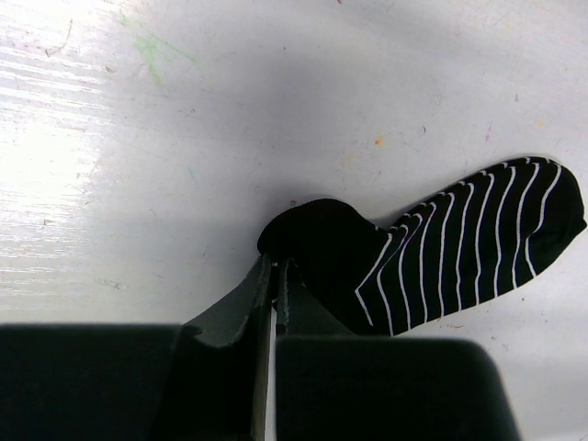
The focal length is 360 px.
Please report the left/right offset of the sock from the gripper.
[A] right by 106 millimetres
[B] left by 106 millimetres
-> [A]
